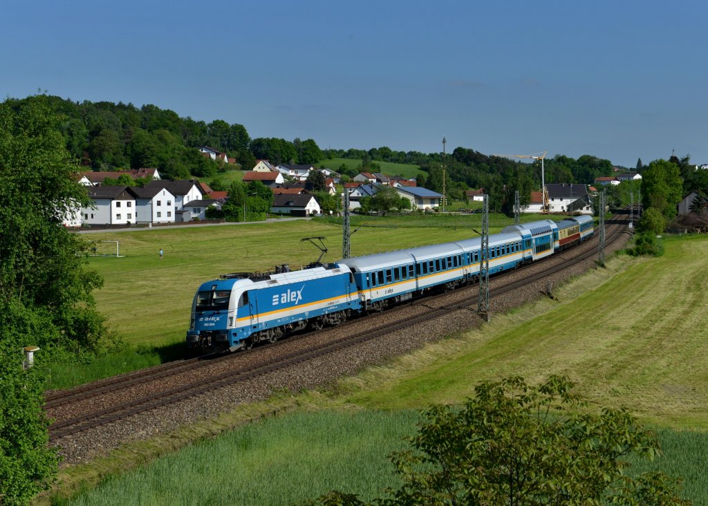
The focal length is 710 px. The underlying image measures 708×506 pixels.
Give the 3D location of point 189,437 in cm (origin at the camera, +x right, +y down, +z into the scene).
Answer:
(-495, 556, 2133)

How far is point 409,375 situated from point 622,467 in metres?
22.3

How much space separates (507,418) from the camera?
9344 mm

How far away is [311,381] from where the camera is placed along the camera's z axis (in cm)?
2770

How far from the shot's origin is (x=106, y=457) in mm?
19359

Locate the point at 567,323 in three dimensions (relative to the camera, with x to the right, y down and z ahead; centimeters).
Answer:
(1305, 429, 4328)

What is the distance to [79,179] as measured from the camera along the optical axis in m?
32.1

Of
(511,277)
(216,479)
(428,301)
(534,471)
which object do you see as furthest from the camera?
(511,277)

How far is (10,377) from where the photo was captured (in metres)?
15.3

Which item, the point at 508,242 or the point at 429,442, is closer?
the point at 429,442

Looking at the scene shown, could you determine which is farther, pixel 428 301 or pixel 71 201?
pixel 428 301

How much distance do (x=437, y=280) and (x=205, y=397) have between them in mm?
25856

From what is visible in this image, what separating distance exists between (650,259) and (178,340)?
60236 millimetres

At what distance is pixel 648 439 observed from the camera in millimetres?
9578

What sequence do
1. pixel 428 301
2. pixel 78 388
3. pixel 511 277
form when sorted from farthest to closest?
1. pixel 511 277
2. pixel 428 301
3. pixel 78 388

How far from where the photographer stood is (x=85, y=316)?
31.8 metres

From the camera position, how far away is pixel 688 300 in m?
52.8

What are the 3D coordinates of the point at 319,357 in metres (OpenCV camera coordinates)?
(-1.45, 4.45, 30.06)

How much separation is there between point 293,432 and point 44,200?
16296 mm

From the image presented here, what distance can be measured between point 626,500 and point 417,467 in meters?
10.6

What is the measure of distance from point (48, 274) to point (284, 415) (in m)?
13.9

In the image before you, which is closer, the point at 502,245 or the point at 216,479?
the point at 216,479

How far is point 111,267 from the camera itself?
237 ft
